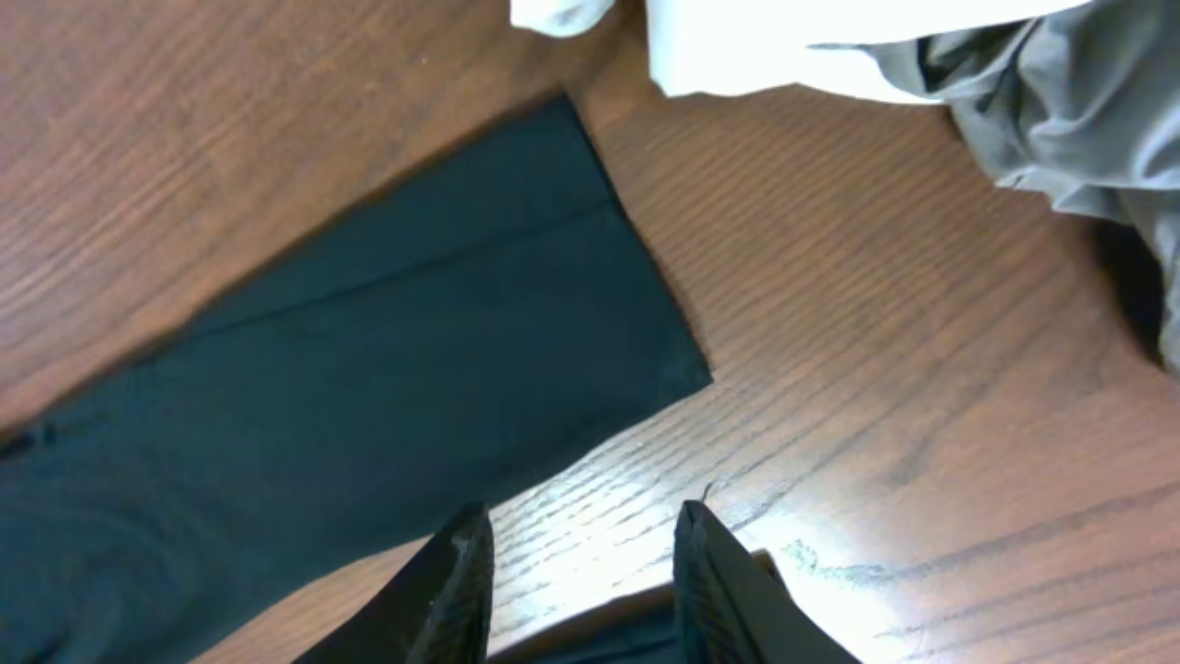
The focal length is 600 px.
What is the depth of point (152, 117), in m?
0.251
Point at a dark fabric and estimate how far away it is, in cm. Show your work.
Position in the image: (456, 340)
Edge pixels: (235, 291), (379, 549)
Apparent span = √((379 − 235)² + (549 − 291)²) = 295 px
True span ≈ 13.0 cm
Depth = focal length × true span ÷ apparent span = 600 × 13.0 ÷ 295 = 26.4 cm
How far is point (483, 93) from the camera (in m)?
0.233
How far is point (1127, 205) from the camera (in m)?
0.185
